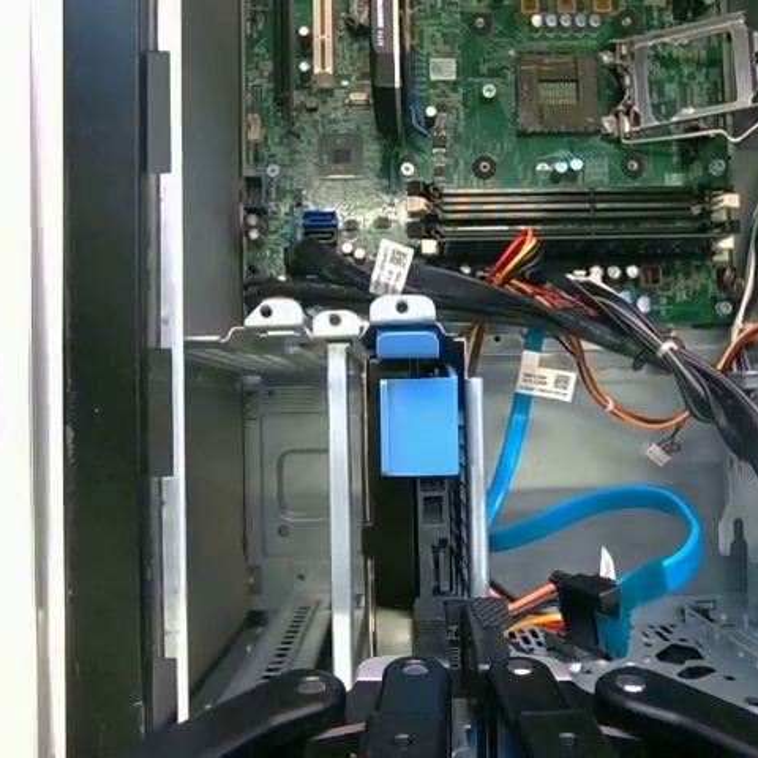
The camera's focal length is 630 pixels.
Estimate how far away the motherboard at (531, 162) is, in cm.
31.7
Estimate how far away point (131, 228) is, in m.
0.150
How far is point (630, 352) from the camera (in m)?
0.258
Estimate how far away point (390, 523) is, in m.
0.171
